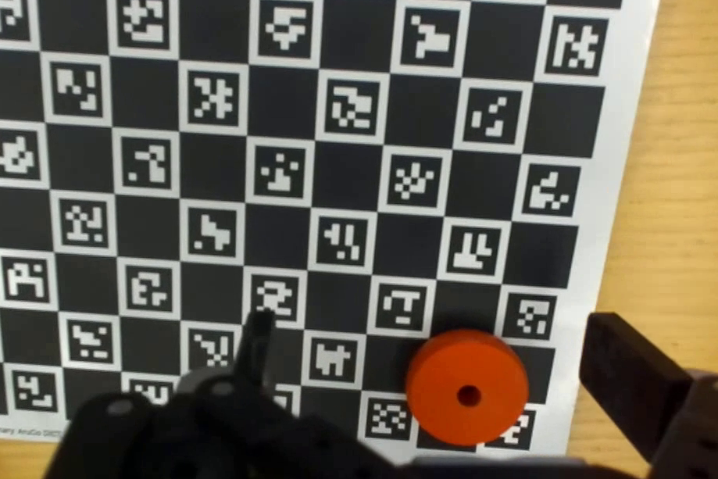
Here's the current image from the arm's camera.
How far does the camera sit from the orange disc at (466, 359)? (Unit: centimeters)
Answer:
17.4 cm
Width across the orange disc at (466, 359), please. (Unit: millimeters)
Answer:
38 mm
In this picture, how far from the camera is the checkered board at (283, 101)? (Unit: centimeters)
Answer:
16.5 cm
